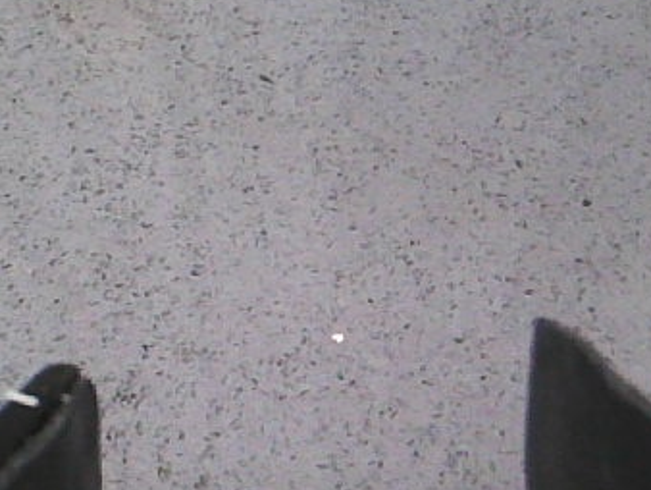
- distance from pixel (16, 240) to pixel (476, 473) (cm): 17
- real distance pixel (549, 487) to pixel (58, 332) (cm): 22
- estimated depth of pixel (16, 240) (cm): 32
